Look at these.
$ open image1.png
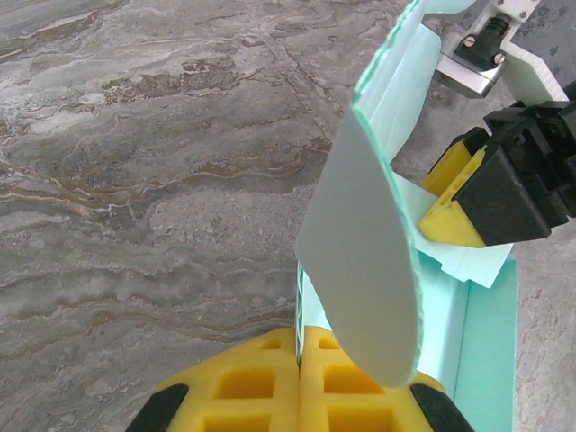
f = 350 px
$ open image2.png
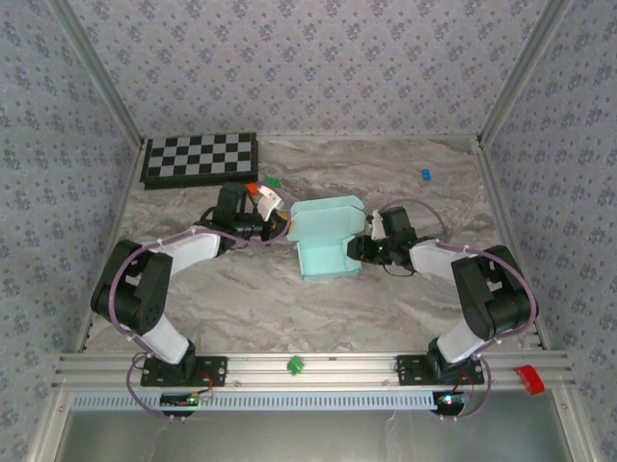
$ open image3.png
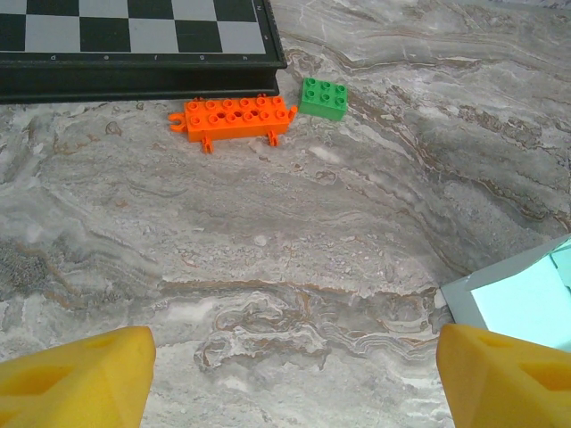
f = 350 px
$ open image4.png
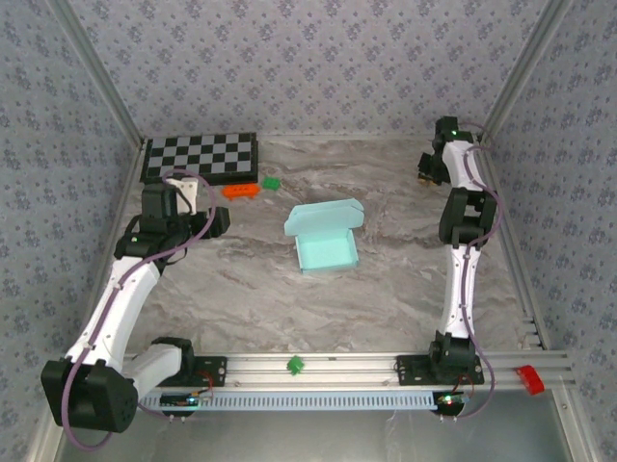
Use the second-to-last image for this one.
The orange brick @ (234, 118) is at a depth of 0.328 m.
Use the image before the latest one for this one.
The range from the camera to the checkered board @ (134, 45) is 0.306 m.
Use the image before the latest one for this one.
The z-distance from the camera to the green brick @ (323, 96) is 0.360 m.
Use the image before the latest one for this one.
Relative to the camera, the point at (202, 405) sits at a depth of 0.254 m.
